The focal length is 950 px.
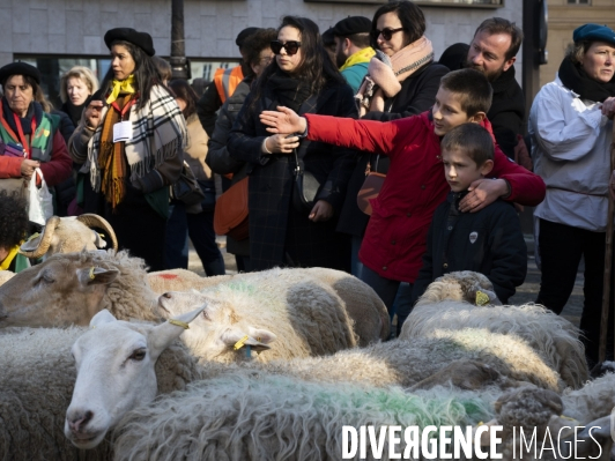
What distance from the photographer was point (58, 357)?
3.52 meters

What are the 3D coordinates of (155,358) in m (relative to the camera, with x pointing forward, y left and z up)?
(3.23, 0.52, -0.44)

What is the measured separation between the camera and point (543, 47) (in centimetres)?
1073

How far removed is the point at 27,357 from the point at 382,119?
2.81 m

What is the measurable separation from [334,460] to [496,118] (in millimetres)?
3704

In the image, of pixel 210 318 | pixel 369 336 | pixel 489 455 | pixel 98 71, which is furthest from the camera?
pixel 98 71

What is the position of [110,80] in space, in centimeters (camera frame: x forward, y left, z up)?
(670, 139, 106)

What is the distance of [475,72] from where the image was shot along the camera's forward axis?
5.18 m

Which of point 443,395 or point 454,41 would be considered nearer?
point 443,395

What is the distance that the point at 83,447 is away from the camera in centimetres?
291

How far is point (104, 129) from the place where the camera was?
261 inches

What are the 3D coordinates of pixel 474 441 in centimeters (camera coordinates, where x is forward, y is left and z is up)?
(271, -47, -60)

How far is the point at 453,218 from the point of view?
4.99 metres

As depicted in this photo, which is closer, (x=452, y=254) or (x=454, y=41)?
(x=452, y=254)

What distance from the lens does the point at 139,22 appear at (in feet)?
65.0

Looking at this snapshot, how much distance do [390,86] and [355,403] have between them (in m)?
3.21

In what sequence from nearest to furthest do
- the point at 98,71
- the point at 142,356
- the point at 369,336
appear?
1. the point at 142,356
2. the point at 369,336
3. the point at 98,71

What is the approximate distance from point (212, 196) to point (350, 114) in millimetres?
3118

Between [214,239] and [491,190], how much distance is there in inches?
169

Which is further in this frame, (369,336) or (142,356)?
(369,336)

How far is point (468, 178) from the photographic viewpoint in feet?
16.3

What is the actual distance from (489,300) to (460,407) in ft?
5.97

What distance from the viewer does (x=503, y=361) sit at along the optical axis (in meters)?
3.81
